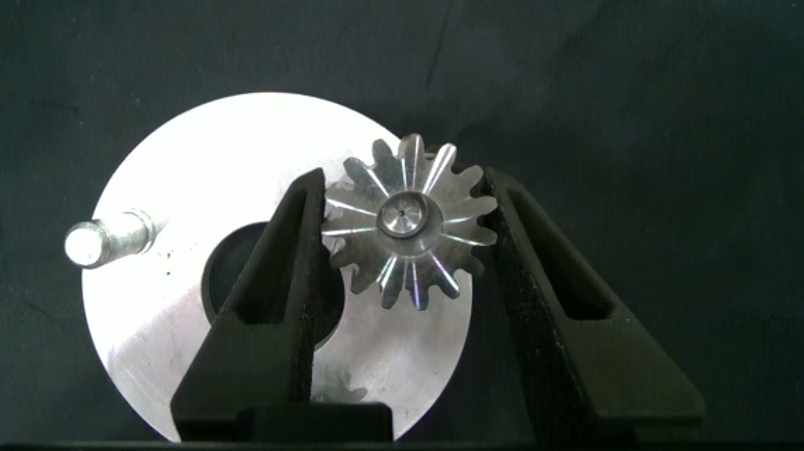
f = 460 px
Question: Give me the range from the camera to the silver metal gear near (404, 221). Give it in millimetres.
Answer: 106

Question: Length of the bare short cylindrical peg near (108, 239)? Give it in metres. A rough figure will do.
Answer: 0.03

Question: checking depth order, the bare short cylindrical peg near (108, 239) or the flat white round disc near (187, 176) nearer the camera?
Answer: bare short cylindrical peg

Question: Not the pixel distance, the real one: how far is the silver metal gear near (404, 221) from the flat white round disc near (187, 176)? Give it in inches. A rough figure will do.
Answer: 3

